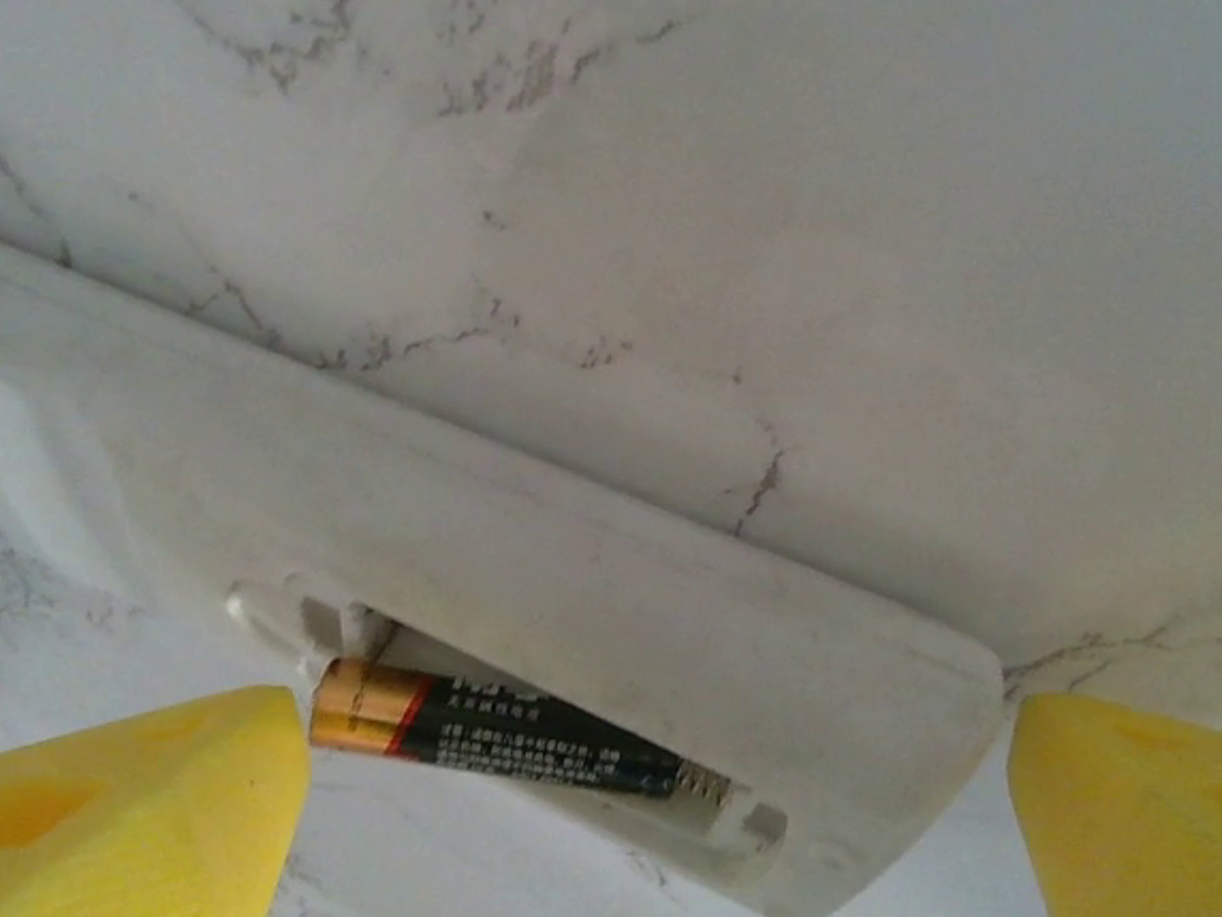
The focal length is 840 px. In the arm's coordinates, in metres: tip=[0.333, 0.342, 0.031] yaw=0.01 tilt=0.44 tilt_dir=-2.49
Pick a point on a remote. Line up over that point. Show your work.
Remote: at (528, 535)
Going straight down, the gripper lands at: (659, 733)
Offset right in the picture ≈ -0.017 m
Offset up in the picture ≈ 0.021 m
Picture right, in the arm's axes = (cos(yaw), sin(yaw)) = (cos(0.01), sin(0.01)) = (1.000, 0.010)
Picture up, in the arm's axes = (-sin(yaw), cos(yaw)) = (-0.010, 1.000)
Move = offset right × picture right + offset up × picture up = -0.017 × (1.000, 0.010) + 0.021 × (-0.010, 1.000) = (-0.017, 0.021) m
Target = tip + move = (0.333, 0.342) + (-0.017, 0.021) = (0.316, 0.363) m
Length of the move = √((-0.017)² + 0.021²) = 0.027 m
Lined up before the move (within 0.02 m)? 0.027 ≥ 0.02, so no
